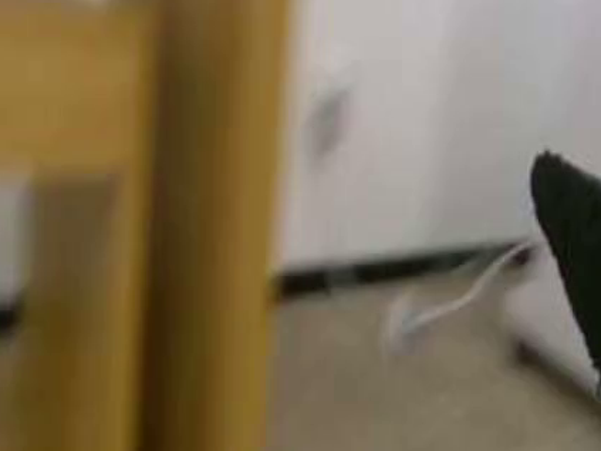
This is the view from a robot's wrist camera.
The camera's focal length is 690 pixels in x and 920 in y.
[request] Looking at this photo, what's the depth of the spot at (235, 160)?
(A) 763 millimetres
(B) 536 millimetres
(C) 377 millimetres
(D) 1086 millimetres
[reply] (B) 536 millimetres
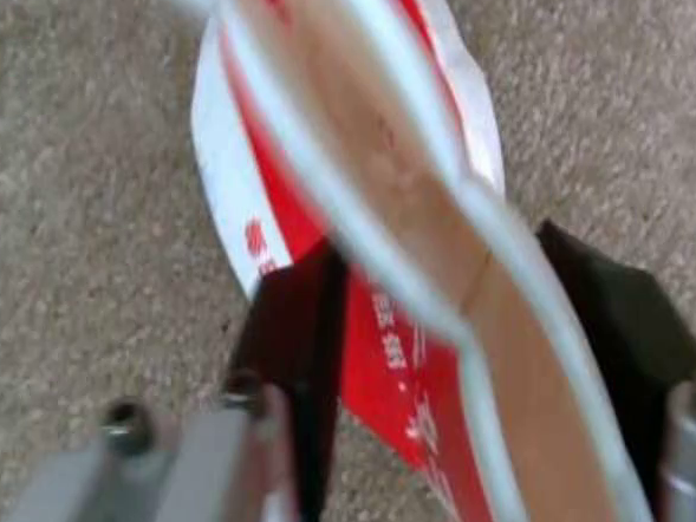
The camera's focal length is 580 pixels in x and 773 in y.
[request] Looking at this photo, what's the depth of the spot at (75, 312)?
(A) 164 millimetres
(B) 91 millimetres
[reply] (A) 164 millimetres
